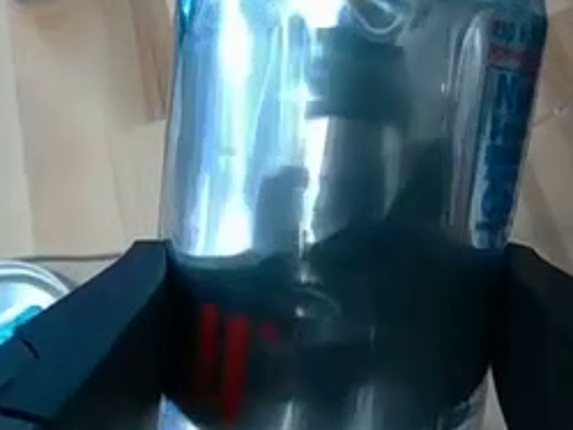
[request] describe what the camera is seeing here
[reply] A shiny silver can fills the middle of the view with dark gripper fingers on either side of it, above a light wood surface with part of another metallic round item at the left edge.
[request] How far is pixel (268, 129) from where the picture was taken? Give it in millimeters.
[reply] 88
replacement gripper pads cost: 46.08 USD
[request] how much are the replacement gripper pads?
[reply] They cost 46.08 USD.
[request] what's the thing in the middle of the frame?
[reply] It's a shiny metal can, silver with some blue lettering on its right side.
